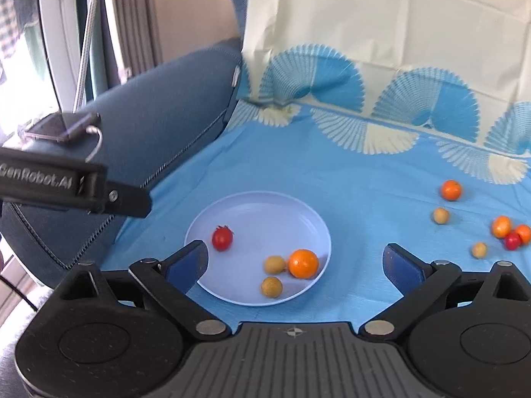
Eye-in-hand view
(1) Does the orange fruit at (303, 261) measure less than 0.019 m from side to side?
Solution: Nope.
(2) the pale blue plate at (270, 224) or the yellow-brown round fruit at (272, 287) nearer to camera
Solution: The yellow-brown round fruit.
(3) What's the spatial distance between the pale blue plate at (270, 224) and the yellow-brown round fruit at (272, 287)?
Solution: About 11.6 cm.
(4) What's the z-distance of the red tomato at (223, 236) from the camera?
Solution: About 36.3 cm.
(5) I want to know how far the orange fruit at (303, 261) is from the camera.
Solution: About 33.1 cm.
